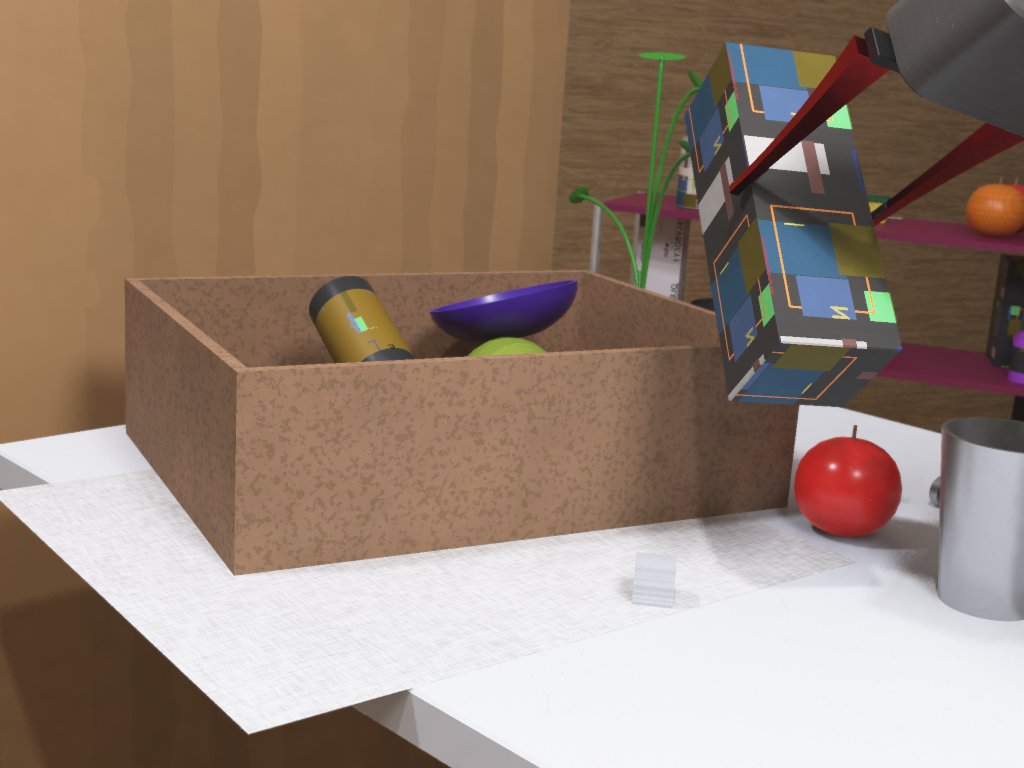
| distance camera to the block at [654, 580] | 742 mm |
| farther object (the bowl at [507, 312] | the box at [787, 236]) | The bowl |
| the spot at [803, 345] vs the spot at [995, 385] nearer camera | The spot at [803, 345] |
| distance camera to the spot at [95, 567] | 750 mm |
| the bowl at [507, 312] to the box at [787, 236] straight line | 314 mm |
